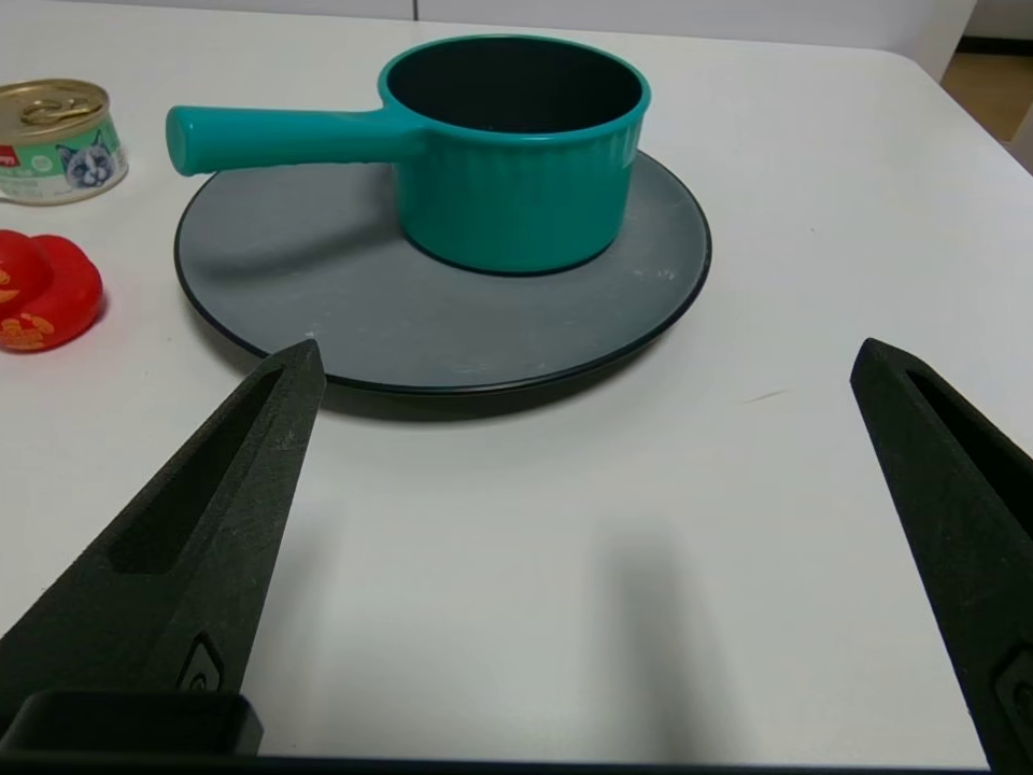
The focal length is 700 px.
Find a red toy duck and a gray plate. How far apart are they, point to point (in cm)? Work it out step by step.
Red toy duck: pixel (33, 286), depth ~ 25.4 cm
Gray plate: pixel (301, 267), depth ~ 29.1 cm
Gap in the image plane ~ 8.8 cm
Depth gap = 29.1 - 25.4 = 3.7 cm
Total distance = sqrt(gap in the image plane**2 + depth gap**2) = sqrt(8.8**2 + 3.7**2) = 9.5 cm
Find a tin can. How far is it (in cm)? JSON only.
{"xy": [33, 125], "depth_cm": 32.7}
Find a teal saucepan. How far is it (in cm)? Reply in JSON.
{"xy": [522, 165], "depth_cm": 25.9}
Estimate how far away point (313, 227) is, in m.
0.314
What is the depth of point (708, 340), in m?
0.286
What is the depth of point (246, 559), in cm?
9.4
